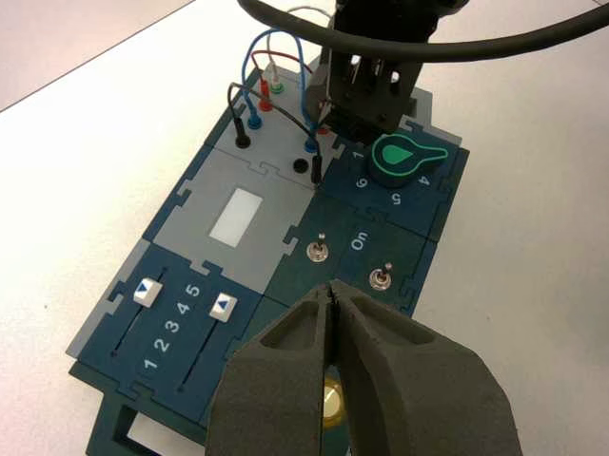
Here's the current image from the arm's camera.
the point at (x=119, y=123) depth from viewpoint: 0.474 m.
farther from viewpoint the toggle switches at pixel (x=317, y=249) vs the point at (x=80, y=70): The point at (x=80, y=70).
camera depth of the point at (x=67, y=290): 0.397 m.
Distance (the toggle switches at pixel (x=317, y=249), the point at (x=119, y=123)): 0.299 m.
